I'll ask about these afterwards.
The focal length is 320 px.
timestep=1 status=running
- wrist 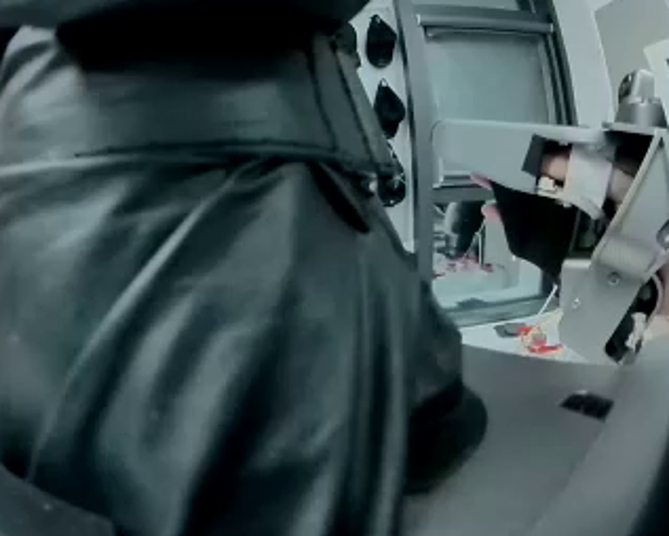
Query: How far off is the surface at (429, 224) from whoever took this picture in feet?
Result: 4.8 feet
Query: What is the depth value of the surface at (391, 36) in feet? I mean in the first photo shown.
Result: 4.0 feet
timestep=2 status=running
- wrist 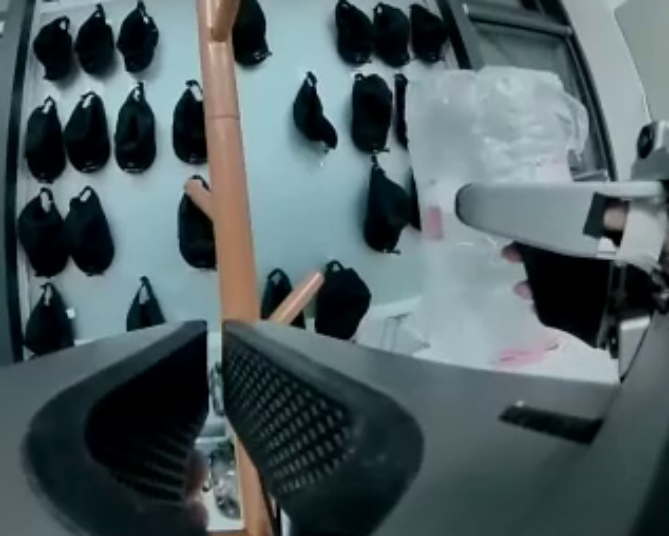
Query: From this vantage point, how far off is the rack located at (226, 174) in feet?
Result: 0.8 feet
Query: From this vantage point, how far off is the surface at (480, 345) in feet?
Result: 1.8 feet
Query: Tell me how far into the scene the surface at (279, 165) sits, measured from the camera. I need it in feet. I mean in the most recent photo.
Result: 3.1 feet
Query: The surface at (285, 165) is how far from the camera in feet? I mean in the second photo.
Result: 3.1 feet
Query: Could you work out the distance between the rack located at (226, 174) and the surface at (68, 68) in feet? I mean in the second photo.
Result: 3.2 feet
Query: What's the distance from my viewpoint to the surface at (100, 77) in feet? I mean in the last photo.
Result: 2.3 feet
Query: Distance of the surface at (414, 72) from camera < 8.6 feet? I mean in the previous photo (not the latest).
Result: yes
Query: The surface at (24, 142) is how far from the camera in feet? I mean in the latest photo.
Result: 2.0 feet
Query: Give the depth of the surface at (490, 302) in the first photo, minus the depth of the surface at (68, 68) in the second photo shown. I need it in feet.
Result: 4.0 feet
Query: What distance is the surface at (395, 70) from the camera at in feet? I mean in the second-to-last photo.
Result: 4.3 feet
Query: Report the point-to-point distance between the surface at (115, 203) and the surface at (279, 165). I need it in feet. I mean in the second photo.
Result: 1.7 feet
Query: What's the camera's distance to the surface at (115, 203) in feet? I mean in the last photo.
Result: 2.6 feet
